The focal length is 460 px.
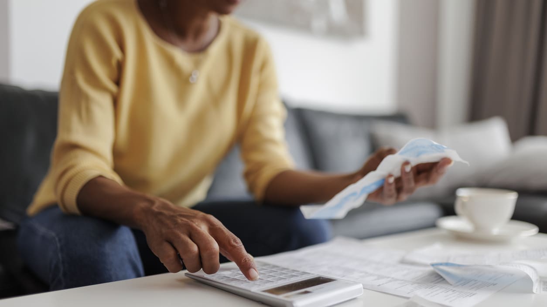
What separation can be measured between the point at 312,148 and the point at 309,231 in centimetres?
126

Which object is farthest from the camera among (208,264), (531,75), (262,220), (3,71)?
(531,75)

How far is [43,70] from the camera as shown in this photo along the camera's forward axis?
160 centimetres

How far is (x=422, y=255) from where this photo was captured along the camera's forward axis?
28.8 inches

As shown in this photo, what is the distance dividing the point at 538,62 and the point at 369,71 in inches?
43.7

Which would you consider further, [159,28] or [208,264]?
[159,28]

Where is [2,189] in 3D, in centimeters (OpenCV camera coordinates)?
(-72, 9, 121)

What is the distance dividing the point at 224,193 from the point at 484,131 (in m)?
1.48

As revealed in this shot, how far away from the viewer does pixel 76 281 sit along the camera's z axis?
68 centimetres

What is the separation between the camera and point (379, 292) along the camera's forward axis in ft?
1.79

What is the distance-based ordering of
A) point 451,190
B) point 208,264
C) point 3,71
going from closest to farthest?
point 208,264
point 3,71
point 451,190

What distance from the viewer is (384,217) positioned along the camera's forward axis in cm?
165

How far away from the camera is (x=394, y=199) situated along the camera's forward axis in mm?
844

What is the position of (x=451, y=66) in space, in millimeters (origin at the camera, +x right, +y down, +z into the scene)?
(1305, -637, 3363)

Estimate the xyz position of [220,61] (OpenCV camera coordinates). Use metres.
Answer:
(-0.13, -0.23, 1.16)

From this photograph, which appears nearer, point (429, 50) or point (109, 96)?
point (109, 96)

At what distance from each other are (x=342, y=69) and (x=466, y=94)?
1227 mm

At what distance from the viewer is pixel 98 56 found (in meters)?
0.92

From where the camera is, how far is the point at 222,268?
64 cm

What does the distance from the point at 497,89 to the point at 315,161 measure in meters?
1.76

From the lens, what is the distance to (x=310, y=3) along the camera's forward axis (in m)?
2.44

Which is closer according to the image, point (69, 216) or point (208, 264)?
point (208, 264)

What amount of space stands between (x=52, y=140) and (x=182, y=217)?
0.89 m
